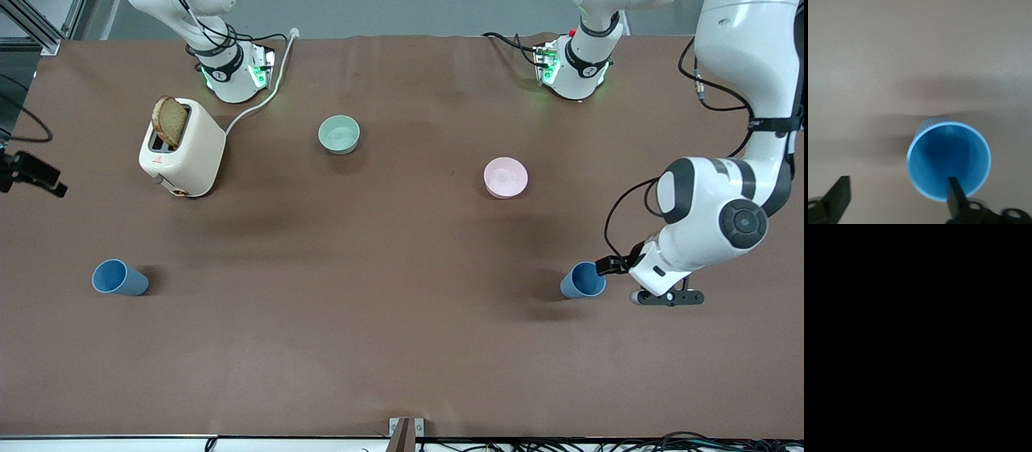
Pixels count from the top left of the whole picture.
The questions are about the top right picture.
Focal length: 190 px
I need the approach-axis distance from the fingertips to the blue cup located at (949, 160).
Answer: Looks like 8.4 cm.
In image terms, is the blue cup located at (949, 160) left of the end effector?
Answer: No
